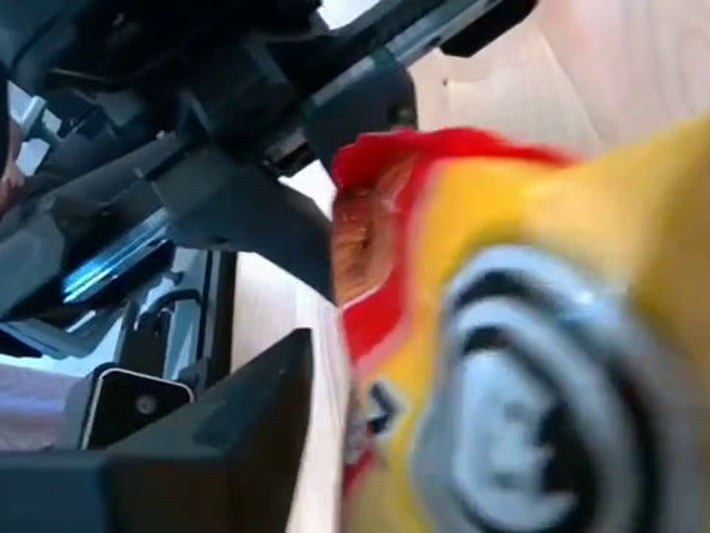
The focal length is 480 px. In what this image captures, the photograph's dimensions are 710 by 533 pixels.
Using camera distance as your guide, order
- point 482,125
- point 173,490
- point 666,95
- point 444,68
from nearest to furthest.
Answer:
1. point 173,490
2. point 666,95
3. point 482,125
4. point 444,68

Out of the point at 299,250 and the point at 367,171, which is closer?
the point at 367,171

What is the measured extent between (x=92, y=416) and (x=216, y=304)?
0.09m

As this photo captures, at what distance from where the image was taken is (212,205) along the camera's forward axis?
0.12 metres

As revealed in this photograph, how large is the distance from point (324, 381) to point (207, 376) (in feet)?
0.23

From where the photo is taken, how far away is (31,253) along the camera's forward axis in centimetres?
12.0

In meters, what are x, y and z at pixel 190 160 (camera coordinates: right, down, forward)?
(-0.040, -0.025, 0.116)

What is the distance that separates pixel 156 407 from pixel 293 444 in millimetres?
142

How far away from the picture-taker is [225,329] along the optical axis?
0.25 metres

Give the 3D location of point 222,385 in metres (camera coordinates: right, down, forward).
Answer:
(-0.021, 0.019, 0.075)

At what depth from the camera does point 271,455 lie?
72 mm

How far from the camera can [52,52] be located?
0.10 m

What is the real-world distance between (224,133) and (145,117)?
0.02m

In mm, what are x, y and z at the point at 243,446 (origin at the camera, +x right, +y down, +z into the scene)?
(-14, 23, 60)

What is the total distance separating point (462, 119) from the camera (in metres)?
0.20

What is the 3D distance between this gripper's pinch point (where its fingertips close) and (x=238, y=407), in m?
0.05

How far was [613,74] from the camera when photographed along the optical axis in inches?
6.47

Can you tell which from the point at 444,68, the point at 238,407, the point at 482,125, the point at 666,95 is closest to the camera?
the point at 238,407

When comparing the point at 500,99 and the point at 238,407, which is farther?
the point at 500,99

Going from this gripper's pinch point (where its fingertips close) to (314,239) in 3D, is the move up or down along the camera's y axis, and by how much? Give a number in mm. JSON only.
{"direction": "up", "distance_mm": 26}

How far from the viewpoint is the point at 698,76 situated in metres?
0.14

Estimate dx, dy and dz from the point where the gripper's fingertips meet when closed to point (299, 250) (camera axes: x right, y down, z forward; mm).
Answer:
(-27, -23, 19)

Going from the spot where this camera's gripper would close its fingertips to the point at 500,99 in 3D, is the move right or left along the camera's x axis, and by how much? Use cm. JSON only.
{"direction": "right", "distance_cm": 4.7}

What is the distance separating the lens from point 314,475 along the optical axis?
17.4cm

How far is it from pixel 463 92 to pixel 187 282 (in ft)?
0.60

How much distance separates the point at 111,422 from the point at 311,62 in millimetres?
156
